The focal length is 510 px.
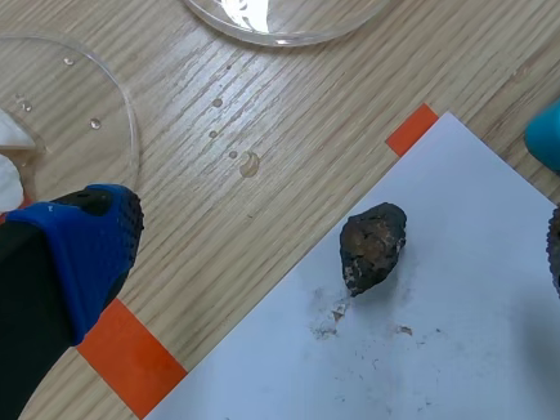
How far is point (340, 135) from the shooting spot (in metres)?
0.167

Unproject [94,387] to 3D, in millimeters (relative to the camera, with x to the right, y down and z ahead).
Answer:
(-57, 55, 157)

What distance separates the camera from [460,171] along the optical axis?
0.530ft

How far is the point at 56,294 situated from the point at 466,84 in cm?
14.1

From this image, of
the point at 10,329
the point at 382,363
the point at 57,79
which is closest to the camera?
the point at 10,329

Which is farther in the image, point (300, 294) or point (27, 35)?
point (27, 35)

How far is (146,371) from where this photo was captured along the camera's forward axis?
0.156 meters

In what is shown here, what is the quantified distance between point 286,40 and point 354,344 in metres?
0.103

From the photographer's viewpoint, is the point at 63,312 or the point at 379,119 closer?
the point at 63,312

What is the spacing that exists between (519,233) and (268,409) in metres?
0.094

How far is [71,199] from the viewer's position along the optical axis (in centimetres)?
9.9

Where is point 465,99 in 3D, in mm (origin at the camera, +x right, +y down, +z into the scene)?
(62, -37, 168)

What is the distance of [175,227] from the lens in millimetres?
164

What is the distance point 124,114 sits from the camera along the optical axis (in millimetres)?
172

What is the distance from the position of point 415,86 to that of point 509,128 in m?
0.034

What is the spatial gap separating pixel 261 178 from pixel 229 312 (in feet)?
0.144

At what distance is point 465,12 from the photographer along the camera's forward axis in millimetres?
173

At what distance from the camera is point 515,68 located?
0.169m

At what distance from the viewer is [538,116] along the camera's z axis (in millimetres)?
161

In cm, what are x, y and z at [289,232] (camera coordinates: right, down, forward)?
(0.3, 0.7, 16.2)

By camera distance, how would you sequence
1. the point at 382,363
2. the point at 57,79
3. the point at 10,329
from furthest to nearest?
the point at 57,79 → the point at 382,363 → the point at 10,329

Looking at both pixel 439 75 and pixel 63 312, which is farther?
pixel 439 75

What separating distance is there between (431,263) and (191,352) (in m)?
0.080
